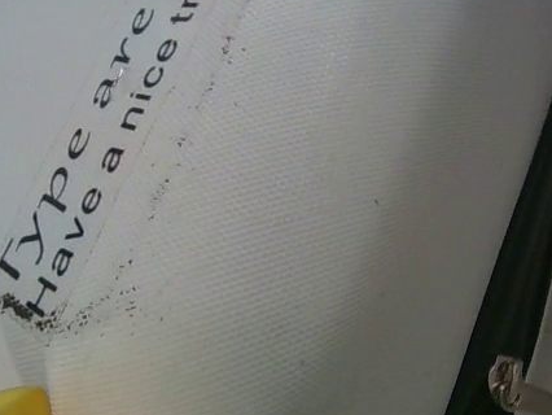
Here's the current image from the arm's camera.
**Question:** Given 4 centimetres, is the printed shell near (280, 228) nearer the camera than that? (yes/no)
**Answer:** no

**Question:** At what distance from the camera does the spot at (178, 161) appear? Round it.
**Answer:** 10 centimetres

**Question:** Any idea how far the spot at (178, 161) is from the spot at (331, 143)? Round it.
**Answer:** 3 centimetres

**Question:** I want to know how far the spot at (398, 213) is from the camera. Round it.
**Answer:** 9 centimetres

